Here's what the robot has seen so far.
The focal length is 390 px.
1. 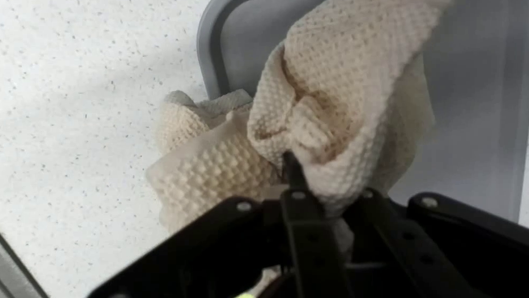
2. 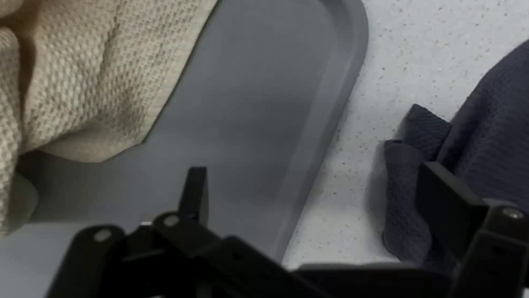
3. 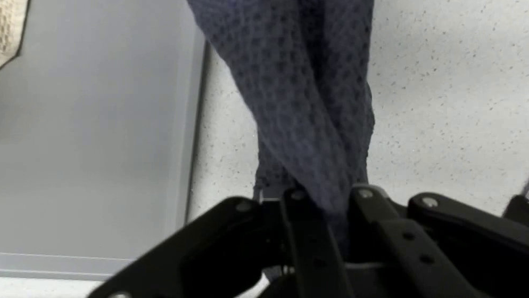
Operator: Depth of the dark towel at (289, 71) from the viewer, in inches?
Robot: 5.1 inches
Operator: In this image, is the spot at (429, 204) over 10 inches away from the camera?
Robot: no
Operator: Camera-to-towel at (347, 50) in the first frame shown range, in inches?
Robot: 6.0 inches
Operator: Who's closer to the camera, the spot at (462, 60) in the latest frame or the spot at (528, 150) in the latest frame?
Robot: the spot at (462, 60) in the latest frame
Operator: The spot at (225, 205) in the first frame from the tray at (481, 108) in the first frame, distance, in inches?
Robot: 14.2 inches
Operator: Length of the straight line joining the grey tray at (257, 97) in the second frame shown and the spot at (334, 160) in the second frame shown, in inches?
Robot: 3.5 inches
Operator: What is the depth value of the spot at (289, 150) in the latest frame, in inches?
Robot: 5.2 inches
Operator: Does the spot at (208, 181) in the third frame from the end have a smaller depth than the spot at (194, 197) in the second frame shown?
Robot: no
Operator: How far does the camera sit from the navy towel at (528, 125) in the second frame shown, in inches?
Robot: 13.8 inches
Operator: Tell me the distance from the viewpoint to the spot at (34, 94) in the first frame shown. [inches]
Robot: 12.4 inches
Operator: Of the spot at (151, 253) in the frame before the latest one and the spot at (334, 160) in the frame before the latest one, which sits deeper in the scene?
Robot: the spot at (334, 160) in the frame before the latest one
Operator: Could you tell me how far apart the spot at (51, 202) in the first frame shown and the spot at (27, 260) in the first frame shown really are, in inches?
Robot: 3.0 inches
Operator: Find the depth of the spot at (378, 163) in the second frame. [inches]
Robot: 14.0 inches
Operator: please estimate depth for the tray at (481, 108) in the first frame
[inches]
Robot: 15.7 inches
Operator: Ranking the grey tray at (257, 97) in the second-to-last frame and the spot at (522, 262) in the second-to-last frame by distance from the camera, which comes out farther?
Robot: the grey tray at (257, 97) in the second-to-last frame
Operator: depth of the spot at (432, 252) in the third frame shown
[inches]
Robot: 3.7 inches
